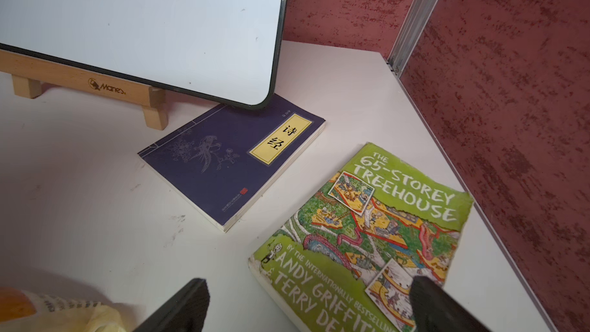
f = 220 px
Question: Please report the left/right offset of the green paperback from the gripper. (in cm)
Answer: right: 5

Question: By how much, and which way, is the wooden easel off to the side of the gripper in cm?
Answer: left: 23

Question: What side-to-side motion aligns the claw with the dark blue book in cm?
Answer: left: 8

Question: How far in front of the end effector tip, along its axis, is the wooden easel in cm? Just the number.
Answer: 17

Question: Say the depth of the dark blue book. (in cm) Just the number.
Answer: 24

Question: fingertips to the green paperback, forward component along the gripper's pointing direction only in cm? Just the number.
Answer: 8

Question: wrist view, how much up or down to line the jaws with the wooden easel in cm?
Answer: up: 6

